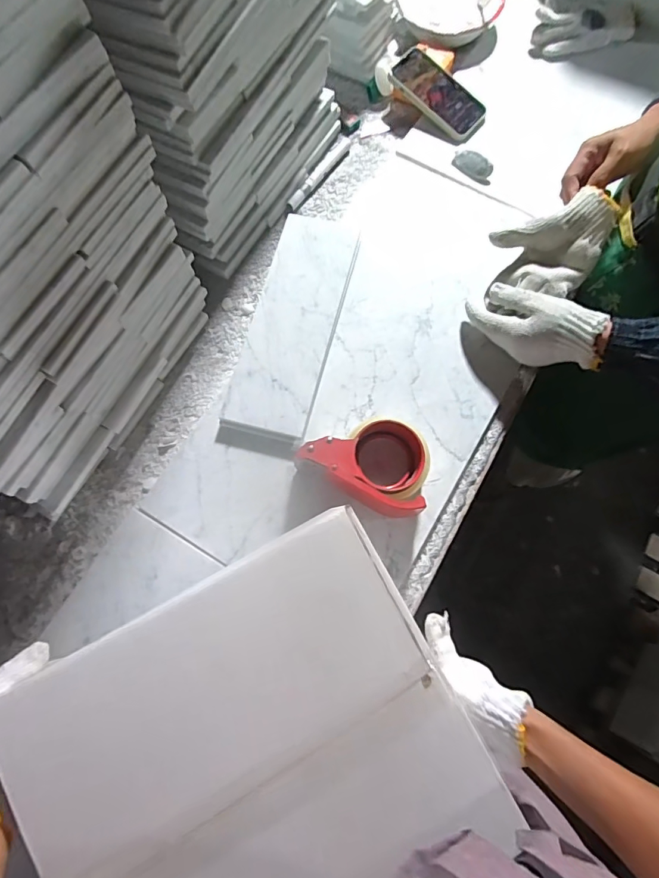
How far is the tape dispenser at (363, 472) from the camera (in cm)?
51.4
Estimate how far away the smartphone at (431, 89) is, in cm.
68.3
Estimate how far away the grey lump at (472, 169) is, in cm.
65.5
